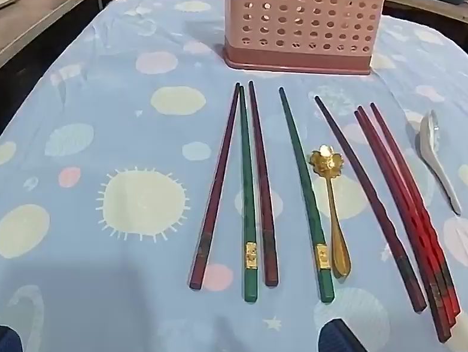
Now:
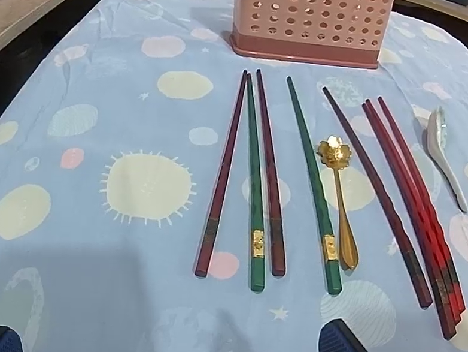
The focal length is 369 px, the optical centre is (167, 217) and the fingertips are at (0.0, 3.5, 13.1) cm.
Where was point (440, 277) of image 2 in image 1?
[434, 281]
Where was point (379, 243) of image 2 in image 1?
[372, 249]
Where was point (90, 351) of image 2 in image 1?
out of view
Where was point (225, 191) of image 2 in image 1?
[218, 205]
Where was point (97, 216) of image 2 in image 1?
[94, 233]
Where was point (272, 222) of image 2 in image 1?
[265, 234]
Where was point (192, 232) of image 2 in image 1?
[186, 246]
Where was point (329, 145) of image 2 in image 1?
[321, 154]
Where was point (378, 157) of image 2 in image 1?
[371, 164]
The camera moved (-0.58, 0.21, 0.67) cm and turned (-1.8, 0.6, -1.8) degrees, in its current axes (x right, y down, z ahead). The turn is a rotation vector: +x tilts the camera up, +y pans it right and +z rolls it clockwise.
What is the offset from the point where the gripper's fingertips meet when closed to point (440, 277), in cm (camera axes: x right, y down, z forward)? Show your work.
In image 1: (434, 281)
Lens distortion: too large to triangulate
Depth ≈ 18.9 cm
Right of the camera ≈ 17.7 cm
Down from the camera ≈ 3.9 cm
Offset = (right, down, depth) - fingertips = (17.7, 3.9, 18.9) - (0.0, 3.5, 13.1) = (17.7, 0.4, 5.8) cm
Between the fingers? no
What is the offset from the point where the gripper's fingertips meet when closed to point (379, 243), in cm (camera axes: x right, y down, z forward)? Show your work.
In image 1: (372, 249)
Lens distortion: too large to triangulate
Depth ≈ 21.6 cm
Right of the camera ≈ 14.2 cm
Down from the camera ≈ 1.7 cm
Offset = (right, down, depth) - fingertips = (14.2, 1.7, 21.6) - (0.0, 3.5, 13.1) = (14.2, -1.8, 8.5) cm
Between the fingers? no
